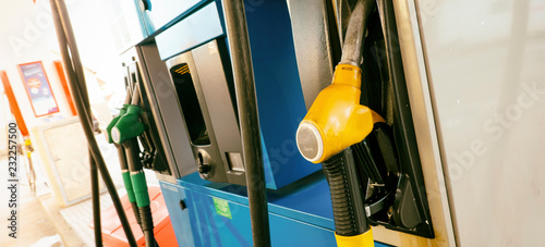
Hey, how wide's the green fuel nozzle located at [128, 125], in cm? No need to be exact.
It's about 10 cm across.

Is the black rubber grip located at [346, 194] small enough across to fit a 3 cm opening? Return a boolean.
False

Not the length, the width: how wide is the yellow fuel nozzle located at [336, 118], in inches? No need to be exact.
3 in

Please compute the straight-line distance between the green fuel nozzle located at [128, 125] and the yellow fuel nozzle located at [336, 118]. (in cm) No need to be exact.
Approximately 111 cm.

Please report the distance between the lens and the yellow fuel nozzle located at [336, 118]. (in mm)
It's about 557 mm away.

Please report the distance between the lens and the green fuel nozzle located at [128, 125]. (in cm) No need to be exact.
Around 149 cm.

